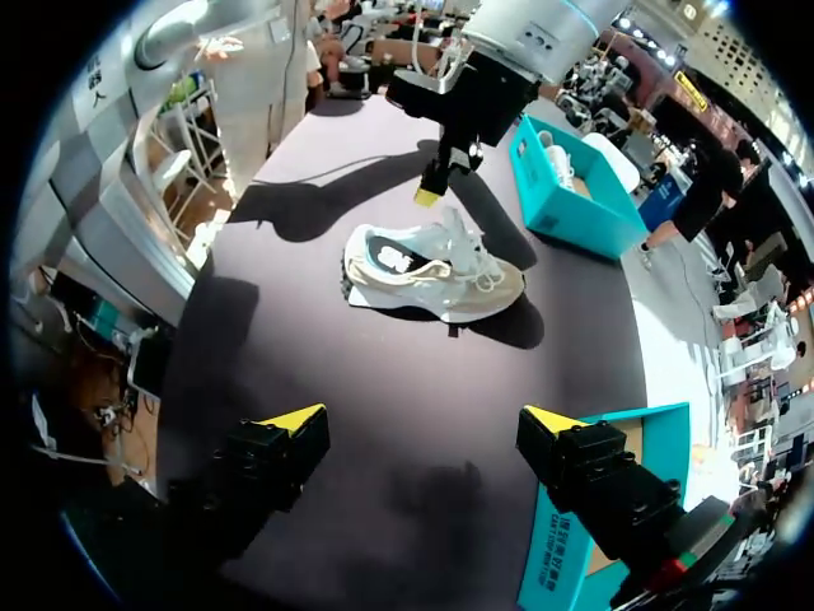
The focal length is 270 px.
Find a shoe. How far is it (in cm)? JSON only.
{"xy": [436, 267], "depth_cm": 33.4}
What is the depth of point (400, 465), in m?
0.326
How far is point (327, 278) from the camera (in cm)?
41.5
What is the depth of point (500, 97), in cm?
16.3
